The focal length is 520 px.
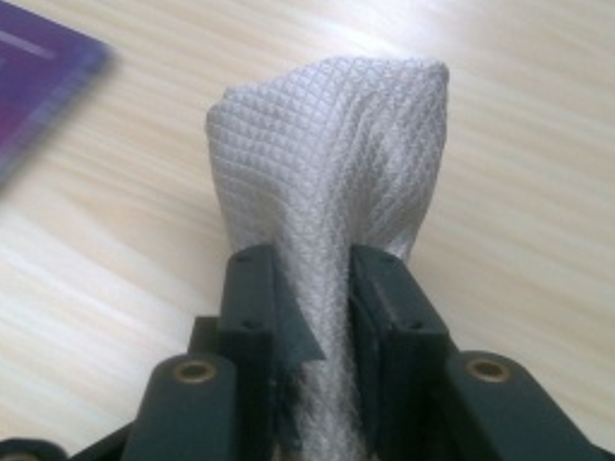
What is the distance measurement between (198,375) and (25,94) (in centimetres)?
14.8

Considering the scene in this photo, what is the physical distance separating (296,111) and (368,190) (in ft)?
0.065

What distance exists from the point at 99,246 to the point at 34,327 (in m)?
0.030

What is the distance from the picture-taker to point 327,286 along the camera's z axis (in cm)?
8.6

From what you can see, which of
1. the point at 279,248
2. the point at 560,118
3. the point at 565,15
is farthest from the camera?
the point at 565,15

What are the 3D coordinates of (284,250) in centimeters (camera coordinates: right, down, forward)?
(-0.4, 0.4, 9.0)

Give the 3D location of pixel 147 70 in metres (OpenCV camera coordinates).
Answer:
(-0.061, -0.060, 0.195)

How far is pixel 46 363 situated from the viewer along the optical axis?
132 mm

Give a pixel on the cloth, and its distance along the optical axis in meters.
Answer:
(337, 181), 0.093 meters

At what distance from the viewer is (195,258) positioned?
15.8cm

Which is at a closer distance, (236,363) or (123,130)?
(236,363)

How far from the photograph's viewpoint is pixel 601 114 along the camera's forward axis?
0.748 feet

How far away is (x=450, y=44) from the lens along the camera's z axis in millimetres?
237

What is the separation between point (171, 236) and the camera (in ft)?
0.525

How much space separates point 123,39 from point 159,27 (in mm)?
16

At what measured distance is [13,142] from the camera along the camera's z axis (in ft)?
0.523

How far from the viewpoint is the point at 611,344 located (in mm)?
169

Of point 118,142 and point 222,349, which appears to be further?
point 118,142
